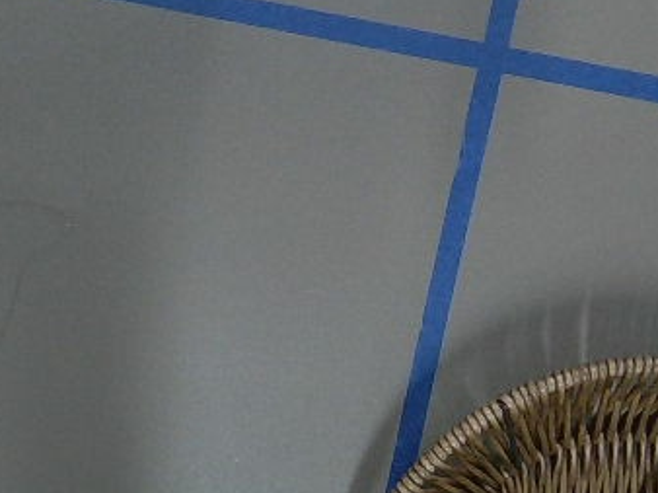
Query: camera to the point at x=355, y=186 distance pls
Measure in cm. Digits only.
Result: 37
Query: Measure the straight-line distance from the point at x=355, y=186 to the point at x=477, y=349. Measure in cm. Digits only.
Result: 8
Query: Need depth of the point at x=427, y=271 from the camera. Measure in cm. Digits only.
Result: 37
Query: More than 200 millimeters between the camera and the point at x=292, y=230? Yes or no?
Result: yes
